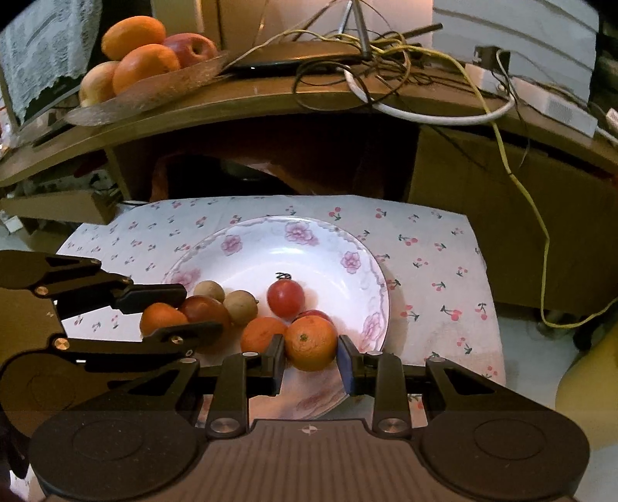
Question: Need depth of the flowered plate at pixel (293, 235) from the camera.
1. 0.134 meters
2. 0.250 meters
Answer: 2.

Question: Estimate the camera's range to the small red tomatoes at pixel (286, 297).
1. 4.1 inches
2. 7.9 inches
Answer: 2.

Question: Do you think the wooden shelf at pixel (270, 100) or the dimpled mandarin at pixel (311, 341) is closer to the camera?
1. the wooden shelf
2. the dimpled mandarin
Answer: 2.

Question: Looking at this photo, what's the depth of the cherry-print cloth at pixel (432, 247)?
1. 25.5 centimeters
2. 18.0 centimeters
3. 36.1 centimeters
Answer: 1.

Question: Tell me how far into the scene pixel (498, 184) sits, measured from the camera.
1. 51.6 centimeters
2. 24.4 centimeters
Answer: 2.

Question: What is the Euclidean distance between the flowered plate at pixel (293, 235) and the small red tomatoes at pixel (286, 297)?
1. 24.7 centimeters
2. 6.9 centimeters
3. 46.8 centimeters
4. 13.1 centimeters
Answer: 2.

